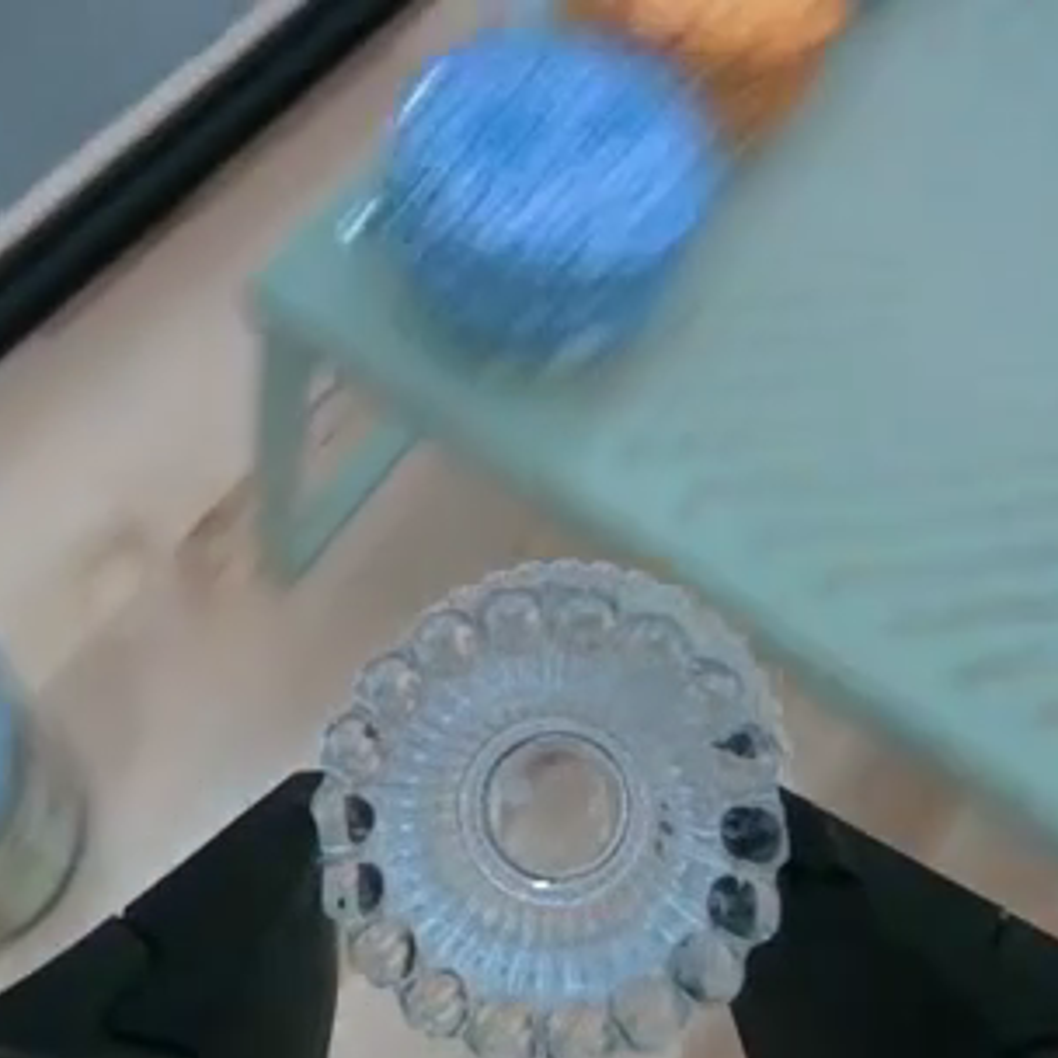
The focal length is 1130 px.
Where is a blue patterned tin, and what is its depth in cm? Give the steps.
Pixel: (555, 161)
Edges: (400, 112), (672, 260)
Size in the image = sqrt((672 - 400)^2 + (260 - 112)^2) = 310 px
Physical size ≈ 5.8 cm
Depth = focal length * physical size / size in the image = 1130 * 5.8 / 310 = 21.1 cm
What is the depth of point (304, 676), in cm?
37.2
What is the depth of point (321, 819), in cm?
9.2
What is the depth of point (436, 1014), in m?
0.088
